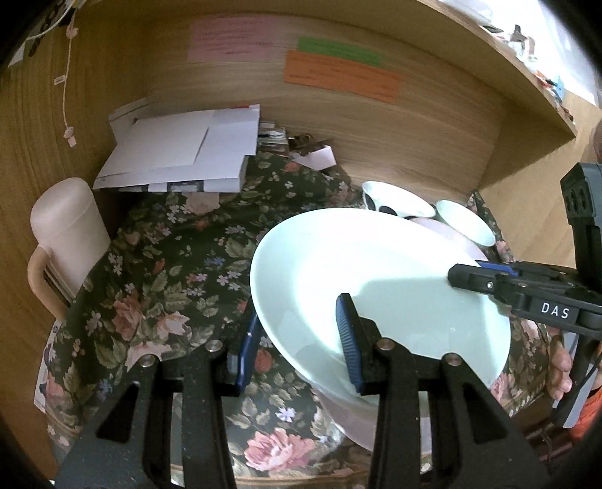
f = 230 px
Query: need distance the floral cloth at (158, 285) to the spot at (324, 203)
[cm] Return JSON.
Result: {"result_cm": 28.5}
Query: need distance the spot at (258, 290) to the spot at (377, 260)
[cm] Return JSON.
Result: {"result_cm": 9.4}
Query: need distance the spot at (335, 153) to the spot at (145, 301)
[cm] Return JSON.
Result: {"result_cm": 39.8}
